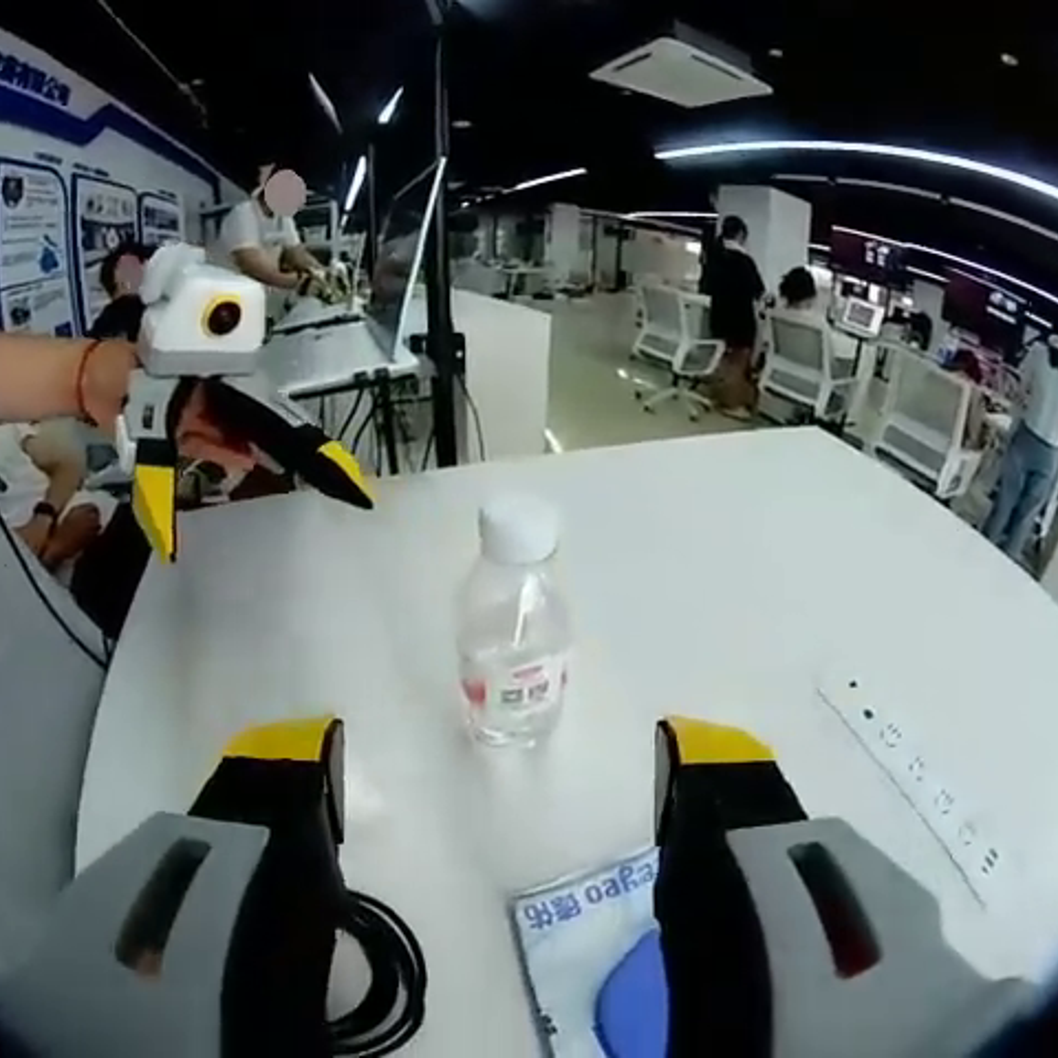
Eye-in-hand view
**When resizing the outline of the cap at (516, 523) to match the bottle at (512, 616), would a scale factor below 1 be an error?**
yes

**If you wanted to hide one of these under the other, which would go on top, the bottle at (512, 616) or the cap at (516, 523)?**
the bottle

